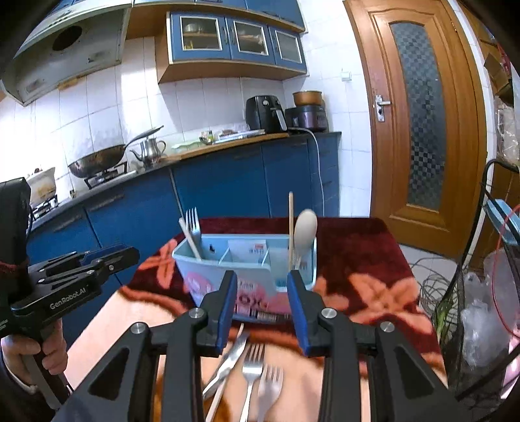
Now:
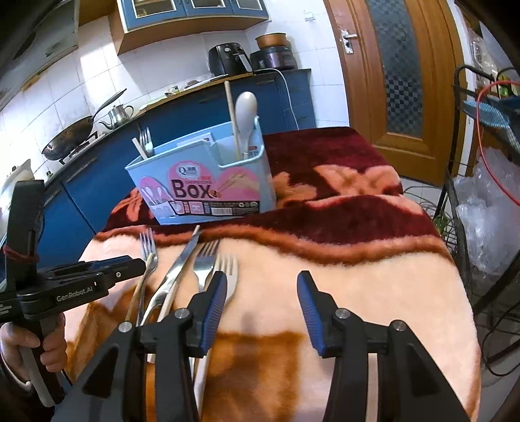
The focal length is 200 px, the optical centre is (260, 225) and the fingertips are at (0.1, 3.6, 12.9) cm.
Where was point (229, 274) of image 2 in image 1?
[275, 382]
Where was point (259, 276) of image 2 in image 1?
[299, 386]
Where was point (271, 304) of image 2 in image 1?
[307, 407]
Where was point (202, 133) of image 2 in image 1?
[257, 238]
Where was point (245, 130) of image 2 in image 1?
[301, 247]
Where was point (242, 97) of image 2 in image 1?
[304, 216]
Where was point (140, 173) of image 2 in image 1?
[190, 268]
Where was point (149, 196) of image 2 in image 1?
[194, 287]
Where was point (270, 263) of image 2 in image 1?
[308, 375]
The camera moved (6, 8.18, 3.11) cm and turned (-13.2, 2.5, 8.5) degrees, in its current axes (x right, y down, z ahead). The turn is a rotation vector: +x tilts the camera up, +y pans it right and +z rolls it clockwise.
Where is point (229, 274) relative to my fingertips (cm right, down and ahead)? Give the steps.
Same point in image 1: (275, 382)
Lens distortion: too large to triangulate
Estimated depth ≈ 18.1 cm
Right of the camera ≈ -2.9 cm
Down from the camera ≈ 4.6 cm
From the fingertips = (right, down, depth) - fingertips = (-2.9, 4.6, 18.1) - (0.1, 3.6, 12.9) = (-3.0, 1.0, 5.2) cm
Is that point where the fingertips would close? no
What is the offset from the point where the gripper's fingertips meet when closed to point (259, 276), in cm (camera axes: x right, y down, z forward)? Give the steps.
Same point in image 1: (299, 386)
Lens distortion: too large to triangulate
Estimated depth ≈ 17.3 cm
Right of the camera = (x - centre x) * depth / focal length = (259 - 260) * 17.3 / 200 = -0.1 cm
Down from the camera = (y - centre y) * depth / focal length = (276 - 225) * 17.3 / 200 = 4.4 cm
From the fingertips = (right, down, depth) - fingertips = (-0.1, 4.4, 17.3) - (0.1, 3.6, 12.9) = (-0.2, 0.8, 4.4) cm
Is that point where the fingertips would close? no
